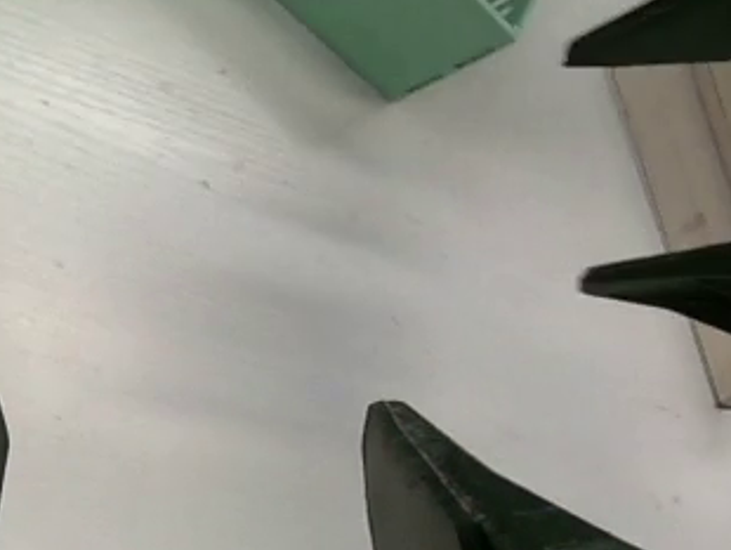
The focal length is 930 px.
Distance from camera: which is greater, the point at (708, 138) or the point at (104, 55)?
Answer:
point at (708, 138)
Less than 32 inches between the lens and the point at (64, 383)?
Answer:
Yes
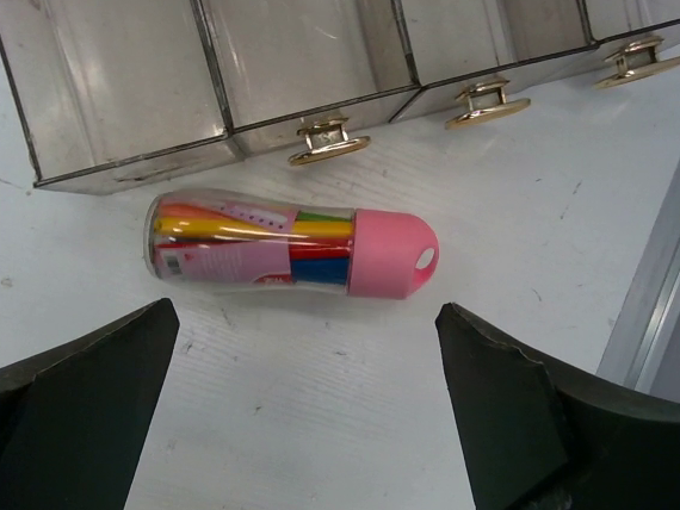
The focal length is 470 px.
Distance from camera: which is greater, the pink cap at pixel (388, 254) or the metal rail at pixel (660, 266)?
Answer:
metal rail
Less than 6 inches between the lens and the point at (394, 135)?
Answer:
No
